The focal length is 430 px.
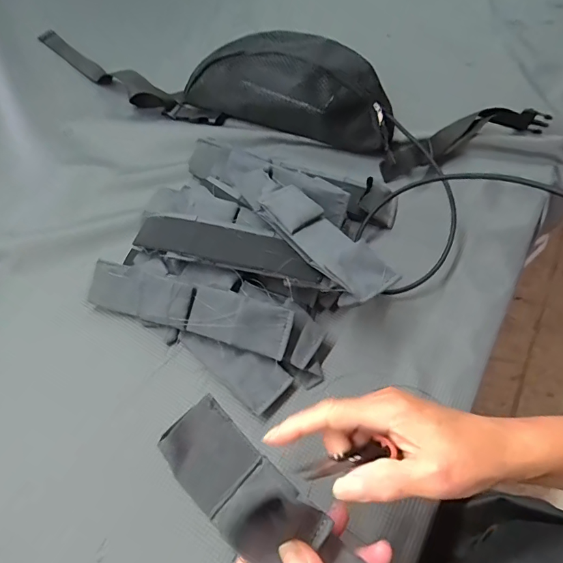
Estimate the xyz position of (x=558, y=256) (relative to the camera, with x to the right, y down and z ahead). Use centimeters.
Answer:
(92.9, -8.5, 142.7)

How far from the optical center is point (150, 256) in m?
0.418

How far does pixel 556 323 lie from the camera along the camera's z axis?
4.640ft

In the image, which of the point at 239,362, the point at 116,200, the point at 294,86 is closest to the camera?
the point at 239,362

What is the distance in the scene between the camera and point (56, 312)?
1.360 feet

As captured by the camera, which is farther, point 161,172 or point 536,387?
point 536,387

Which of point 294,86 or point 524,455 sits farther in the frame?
point 294,86

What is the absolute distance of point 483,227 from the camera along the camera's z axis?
0.515 meters

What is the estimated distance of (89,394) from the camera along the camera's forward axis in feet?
1.289

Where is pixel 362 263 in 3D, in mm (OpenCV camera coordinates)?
(70, -16, 368)

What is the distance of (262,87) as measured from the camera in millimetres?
560

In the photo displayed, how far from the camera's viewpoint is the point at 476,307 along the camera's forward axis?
46.0 centimetres

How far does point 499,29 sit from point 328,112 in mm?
481

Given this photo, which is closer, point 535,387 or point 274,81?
point 274,81

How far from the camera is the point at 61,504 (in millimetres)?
345

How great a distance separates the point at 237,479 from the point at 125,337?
0.215 metres

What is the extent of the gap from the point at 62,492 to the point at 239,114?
488 mm

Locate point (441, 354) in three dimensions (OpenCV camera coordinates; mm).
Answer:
(160, 73, 427)

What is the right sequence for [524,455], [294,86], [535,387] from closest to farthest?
[524,455], [294,86], [535,387]

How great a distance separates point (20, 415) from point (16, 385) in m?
0.029

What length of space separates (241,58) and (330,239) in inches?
12.65

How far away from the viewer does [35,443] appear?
0.368m

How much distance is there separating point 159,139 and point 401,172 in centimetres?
31.9
